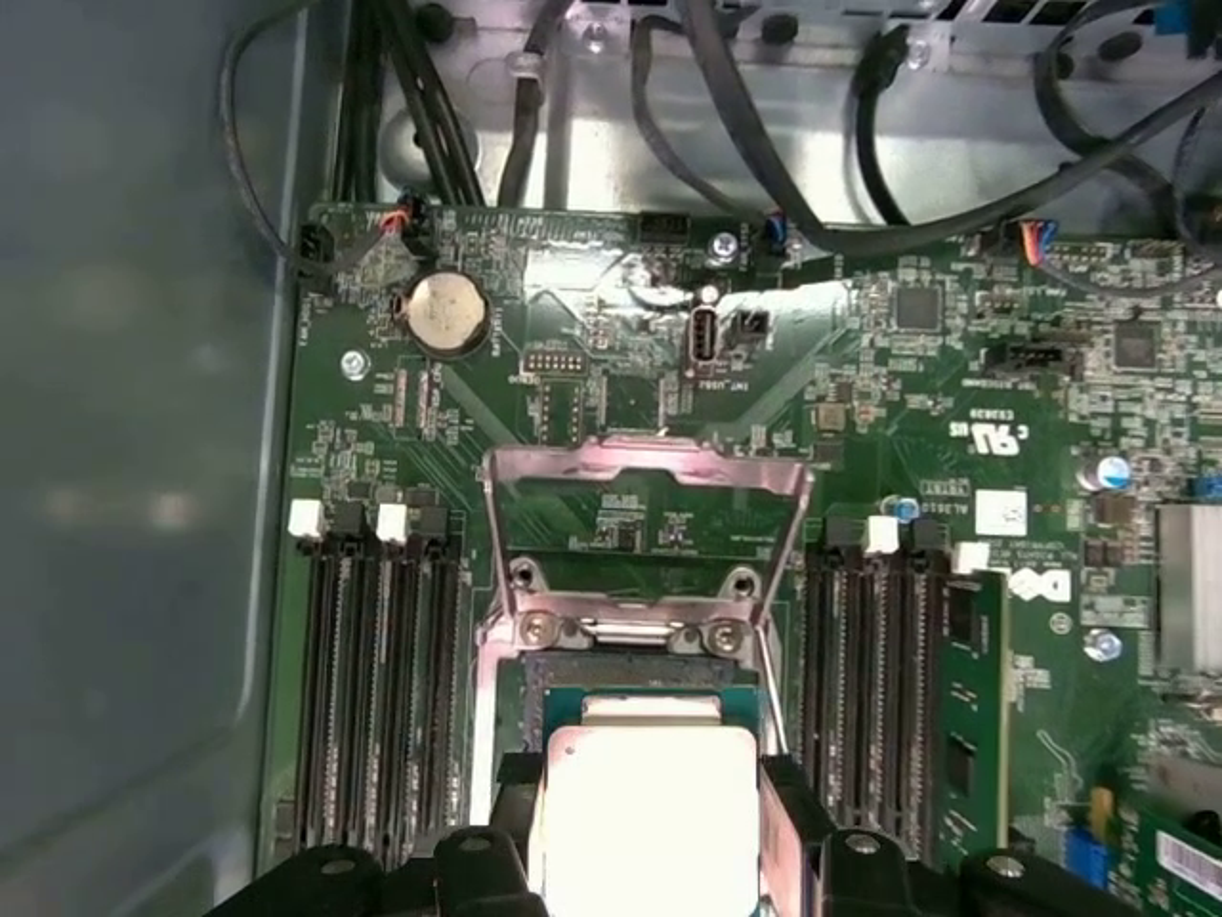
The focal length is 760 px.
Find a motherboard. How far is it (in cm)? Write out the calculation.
Position in the image: (898, 486)
Edge pixels: (287, 529), (1202, 578)
Apparent size = √((1202 - 287)² + (578 - 529)²) = 916 px
Actual size ≈ 22.1 cm
Distance = focal length × actual size / apparent size = 760 × 22.1 / 916 = 18.3 cm
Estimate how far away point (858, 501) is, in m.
0.195
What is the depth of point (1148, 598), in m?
0.193
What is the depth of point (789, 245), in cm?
20.0
